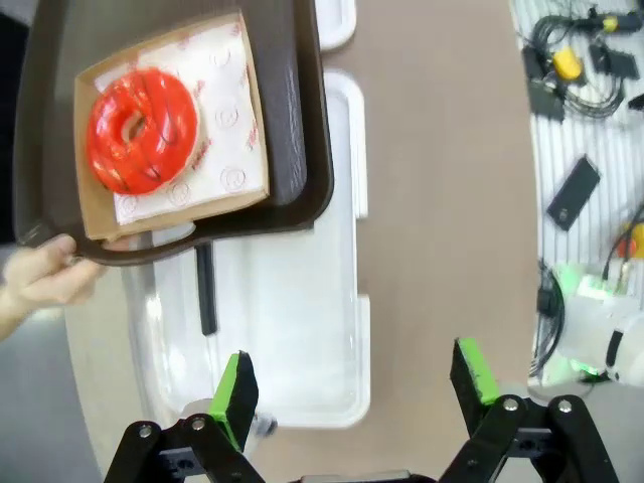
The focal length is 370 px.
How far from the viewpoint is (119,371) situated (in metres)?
1.455

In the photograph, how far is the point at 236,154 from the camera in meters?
0.226

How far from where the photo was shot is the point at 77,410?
150.4 cm

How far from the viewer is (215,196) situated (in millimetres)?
232

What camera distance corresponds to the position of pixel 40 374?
1516 mm

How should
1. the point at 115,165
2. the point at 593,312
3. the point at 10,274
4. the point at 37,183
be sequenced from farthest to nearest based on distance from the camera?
the point at 593,312, the point at 37,183, the point at 10,274, the point at 115,165

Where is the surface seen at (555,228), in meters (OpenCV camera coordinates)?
(0.438, -0.032, 0.582)

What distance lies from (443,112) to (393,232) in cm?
17.8

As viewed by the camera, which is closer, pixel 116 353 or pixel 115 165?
pixel 115 165

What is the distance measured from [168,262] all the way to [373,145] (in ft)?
1.048

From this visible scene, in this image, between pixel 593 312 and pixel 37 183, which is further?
pixel 593 312

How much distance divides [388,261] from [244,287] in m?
0.195

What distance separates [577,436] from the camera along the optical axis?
0.229 feet

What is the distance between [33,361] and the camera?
1516 mm

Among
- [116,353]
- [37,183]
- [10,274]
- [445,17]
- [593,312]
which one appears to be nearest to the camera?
[10,274]

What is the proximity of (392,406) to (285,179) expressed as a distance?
0.381 metres

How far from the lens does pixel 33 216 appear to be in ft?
0.865

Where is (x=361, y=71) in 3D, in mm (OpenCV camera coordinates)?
(55, -234, 452)

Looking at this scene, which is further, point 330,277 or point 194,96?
point 330,277

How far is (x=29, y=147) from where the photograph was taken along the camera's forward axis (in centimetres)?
25.2

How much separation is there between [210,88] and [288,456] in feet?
1.657

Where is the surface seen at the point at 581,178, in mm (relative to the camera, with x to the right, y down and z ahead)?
(492, -127, 559)

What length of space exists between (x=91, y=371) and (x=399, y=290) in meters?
1.686
